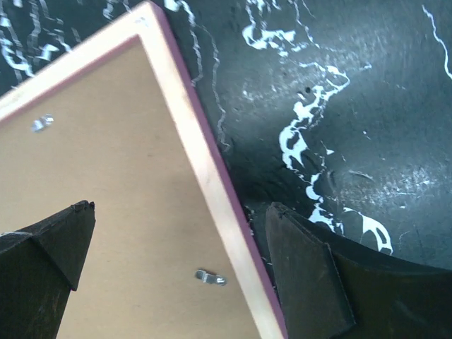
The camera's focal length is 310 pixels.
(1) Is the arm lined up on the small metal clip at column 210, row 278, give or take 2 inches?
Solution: Nope
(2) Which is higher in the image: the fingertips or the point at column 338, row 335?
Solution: The fingertips
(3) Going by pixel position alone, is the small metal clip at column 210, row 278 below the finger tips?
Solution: Yep
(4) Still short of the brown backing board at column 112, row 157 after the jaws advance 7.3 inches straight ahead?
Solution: Nope
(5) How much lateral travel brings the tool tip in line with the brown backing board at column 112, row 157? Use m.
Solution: left: 0.053
